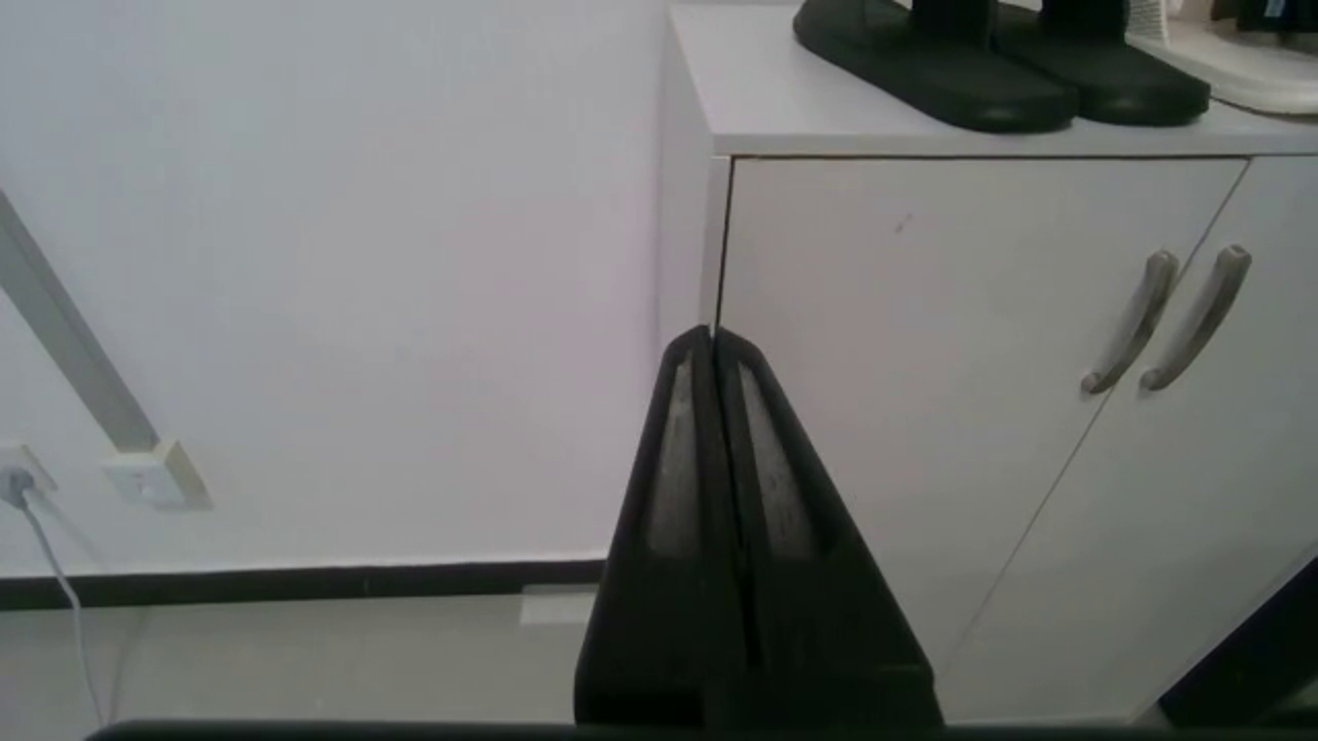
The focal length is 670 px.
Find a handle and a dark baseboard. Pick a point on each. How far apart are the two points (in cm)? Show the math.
Handle: at (1232, 264), depth ≈ 33.1 cm
Dark baseboard: at (449, 579), depth ≈ 87.6 cm
Difference in the image plane ≈ 64.5 cm
Depth difference = 87.6 − 33.1 = 54.5 cm
Total distance = √(difference in the image plane² + depth difference²) = √(64.5² + 54.5²) = 84.4 cm
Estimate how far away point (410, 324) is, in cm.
63.9
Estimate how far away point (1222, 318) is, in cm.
34.6
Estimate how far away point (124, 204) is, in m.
0.548
